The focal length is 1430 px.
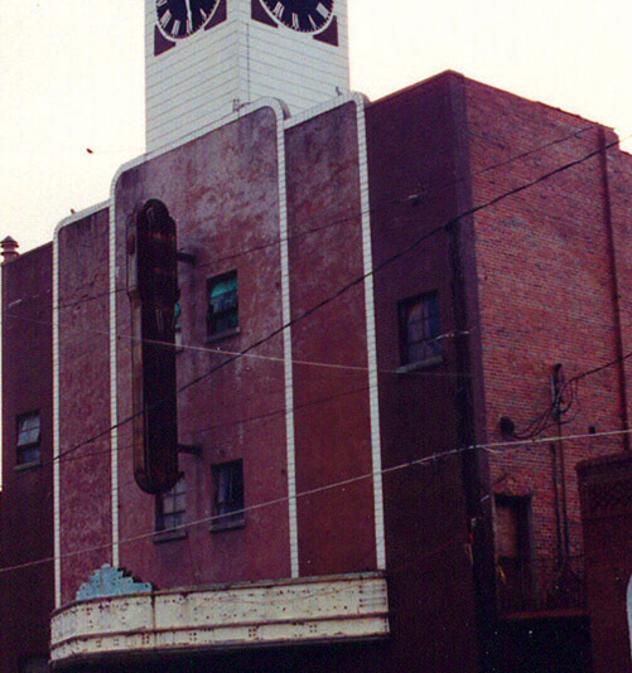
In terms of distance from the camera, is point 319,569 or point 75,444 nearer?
point 319,569

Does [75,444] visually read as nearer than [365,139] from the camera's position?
No

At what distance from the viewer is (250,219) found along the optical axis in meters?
31.5

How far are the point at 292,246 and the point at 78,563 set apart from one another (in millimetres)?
10169

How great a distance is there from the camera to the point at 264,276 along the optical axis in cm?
3089

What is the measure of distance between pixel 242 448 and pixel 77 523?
21.1 feet

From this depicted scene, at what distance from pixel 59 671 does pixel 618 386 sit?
15.0 m

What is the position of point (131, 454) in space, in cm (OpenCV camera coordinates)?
(-432, 277, 3350)

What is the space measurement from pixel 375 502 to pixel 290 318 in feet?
15.2

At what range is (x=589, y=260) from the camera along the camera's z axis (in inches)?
1185

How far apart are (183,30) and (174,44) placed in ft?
1.41

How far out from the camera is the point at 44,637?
3561 cm

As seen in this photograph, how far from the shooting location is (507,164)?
28443 millimetres

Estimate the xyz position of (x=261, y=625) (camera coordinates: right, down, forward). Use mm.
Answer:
(-1058, 5648, 27850)

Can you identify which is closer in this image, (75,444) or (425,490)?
(425,490)

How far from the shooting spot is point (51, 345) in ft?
121

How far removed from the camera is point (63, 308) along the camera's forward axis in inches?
1431

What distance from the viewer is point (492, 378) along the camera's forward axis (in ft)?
88.2

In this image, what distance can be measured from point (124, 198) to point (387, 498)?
11.8m

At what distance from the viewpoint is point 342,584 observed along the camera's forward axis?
89.8ft

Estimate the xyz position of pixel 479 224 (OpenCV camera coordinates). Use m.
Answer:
(3.17, -2.16, 27.49)
